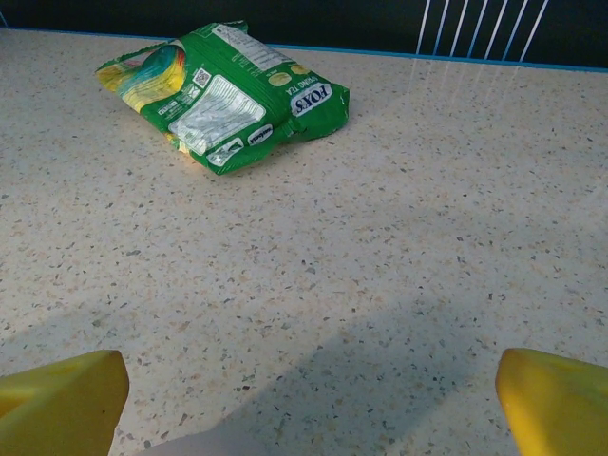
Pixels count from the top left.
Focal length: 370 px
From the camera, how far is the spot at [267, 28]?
16.5 inches
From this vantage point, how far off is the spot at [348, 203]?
9.4 inches
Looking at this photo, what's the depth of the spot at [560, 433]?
2.8 inches
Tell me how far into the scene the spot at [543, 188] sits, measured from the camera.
9.8 inches
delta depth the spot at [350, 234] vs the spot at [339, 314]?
1.4 inches
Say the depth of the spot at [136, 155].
10.6 inches
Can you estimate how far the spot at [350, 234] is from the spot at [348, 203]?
1.0 inches
